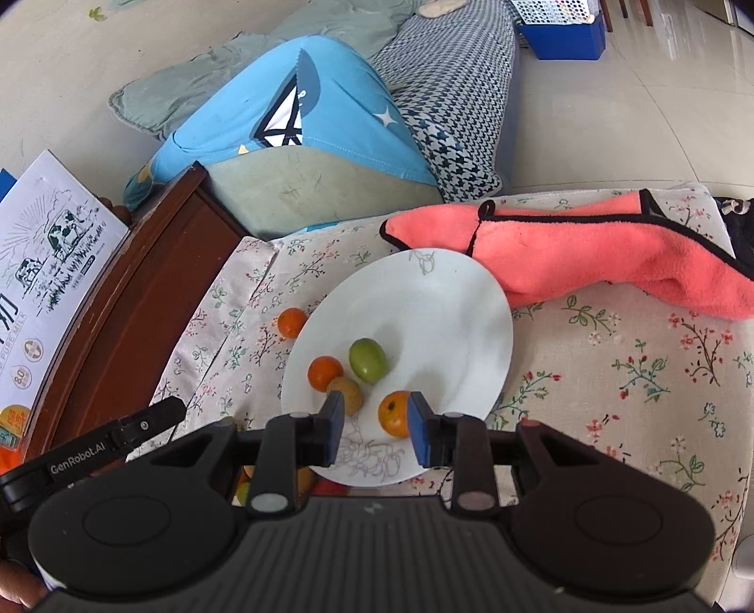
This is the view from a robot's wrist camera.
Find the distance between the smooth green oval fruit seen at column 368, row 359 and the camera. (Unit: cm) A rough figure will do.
26 cm
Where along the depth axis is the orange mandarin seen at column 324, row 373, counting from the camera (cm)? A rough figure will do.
27 cm
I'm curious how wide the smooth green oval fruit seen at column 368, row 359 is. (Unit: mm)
28 mm
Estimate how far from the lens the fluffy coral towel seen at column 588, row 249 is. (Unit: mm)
195 mm
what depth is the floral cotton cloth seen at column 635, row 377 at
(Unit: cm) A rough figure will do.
17 cm
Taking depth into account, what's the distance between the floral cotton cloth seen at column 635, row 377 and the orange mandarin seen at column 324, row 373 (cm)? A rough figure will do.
22 cm
